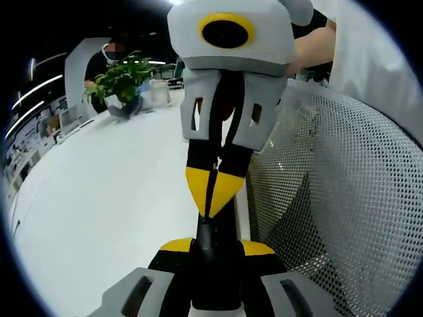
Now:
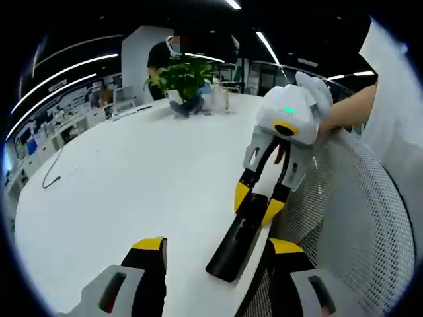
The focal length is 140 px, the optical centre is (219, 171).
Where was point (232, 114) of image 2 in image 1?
[174, 106]
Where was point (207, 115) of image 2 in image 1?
[148, 113]
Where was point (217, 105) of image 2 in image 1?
[158, 100]
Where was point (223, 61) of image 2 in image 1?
[164, 63]
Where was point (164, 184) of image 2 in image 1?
[106, 197]
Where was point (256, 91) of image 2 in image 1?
hidden
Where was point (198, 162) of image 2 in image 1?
[141, 160]
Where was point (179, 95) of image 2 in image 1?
[118, 99]
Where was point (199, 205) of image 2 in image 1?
[149, 211]
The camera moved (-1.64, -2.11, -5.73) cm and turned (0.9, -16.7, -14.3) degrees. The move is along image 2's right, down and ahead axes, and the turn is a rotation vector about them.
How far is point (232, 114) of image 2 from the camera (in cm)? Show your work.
In image 1: (174, 106)
Lens distortion: too large to triangulate
Depth by eye ~ 66.2 cm
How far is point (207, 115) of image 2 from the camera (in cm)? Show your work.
In image 1: (148, 113)
Lens distortion: too large to triangulate
Depth by eye ~ 63.3 cm
